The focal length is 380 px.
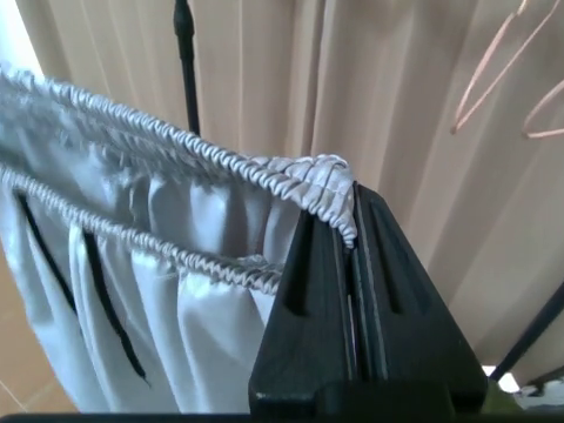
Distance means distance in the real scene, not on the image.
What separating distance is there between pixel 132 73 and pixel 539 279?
3.786 ft

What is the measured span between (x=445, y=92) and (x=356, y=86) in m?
0.18

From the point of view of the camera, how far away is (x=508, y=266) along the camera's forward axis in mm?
832

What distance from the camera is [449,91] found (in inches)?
26.84

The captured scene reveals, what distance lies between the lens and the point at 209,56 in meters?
0.95

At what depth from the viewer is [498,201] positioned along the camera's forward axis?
0.75 metres

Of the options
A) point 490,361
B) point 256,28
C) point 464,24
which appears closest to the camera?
point 464,24

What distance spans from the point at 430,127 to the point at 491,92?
0.417 feet

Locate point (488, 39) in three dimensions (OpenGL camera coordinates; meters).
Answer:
(0.339, 0.284, -0.604)

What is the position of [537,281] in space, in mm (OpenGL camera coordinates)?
(573, -157, -812)

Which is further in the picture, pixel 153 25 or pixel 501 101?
pixel 153 25

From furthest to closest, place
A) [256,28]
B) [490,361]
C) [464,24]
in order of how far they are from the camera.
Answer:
[490,361] → [256,28] → [464,24]

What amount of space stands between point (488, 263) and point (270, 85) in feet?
2.14

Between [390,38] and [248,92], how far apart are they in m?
0.36

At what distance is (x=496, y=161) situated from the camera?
2.317ft

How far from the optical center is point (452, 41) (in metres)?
0.63

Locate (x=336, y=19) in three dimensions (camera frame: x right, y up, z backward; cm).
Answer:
(10.1, 35.3, -70.1)

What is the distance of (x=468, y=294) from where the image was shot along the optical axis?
0.95 meters

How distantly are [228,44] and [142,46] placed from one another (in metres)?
0.27

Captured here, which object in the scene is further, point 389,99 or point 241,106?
point 241,106

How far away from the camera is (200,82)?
103.2cm

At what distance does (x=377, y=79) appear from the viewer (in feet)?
2.44

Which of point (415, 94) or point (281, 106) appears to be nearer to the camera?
point (415, 94)
